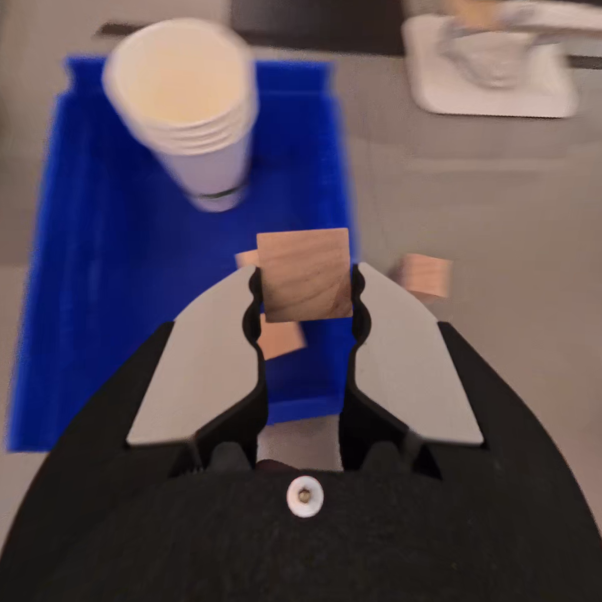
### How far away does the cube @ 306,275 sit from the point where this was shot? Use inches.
The camera is separated from the cube @ 306,275 by 5.0in.

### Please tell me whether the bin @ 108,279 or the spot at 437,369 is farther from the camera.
Between the spot at 437,369 and the bin @ 108,279, the one that lies farther from the camera is the bin @ 108,279.

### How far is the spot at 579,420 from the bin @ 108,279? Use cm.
Between the spot at 579,420 and the bin @ 108,279, the distance is 47.9cm.

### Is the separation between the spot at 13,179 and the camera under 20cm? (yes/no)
No.

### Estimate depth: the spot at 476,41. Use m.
Seen from the camera, the spot at 476,41 lies at a depth of 0.392m.

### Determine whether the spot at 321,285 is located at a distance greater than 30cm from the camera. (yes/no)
No.

